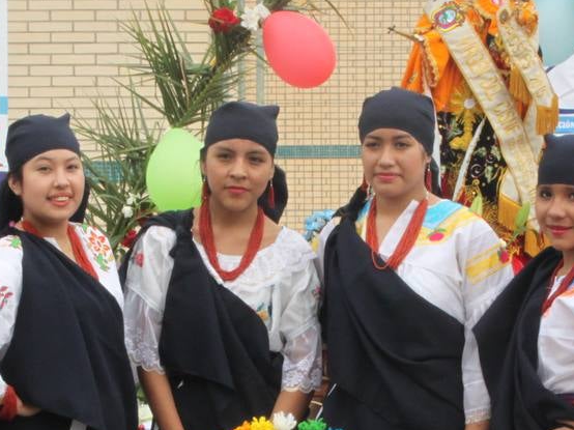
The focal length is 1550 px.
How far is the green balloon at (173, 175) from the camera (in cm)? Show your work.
Edge pixels: (173, 127), (174, 210)
Real size ~ 27.7 cm
Size in the image = sqrt((174 - 173)**2 + (210 - 127)**2) = 83 px
Distance = focal length * real size / size in the image = 1550 * 27.7 / 83 = 517.3 cm
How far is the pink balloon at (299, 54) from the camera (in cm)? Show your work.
Edge pixels: (300, 12), (300, 89)
Real size ~ 25.9 cm
Size in the image = 89 - 12 = 77 px
Distance = focal length * real size / size in the image = 1550 * 25.9 / 77 = 521.4 cm
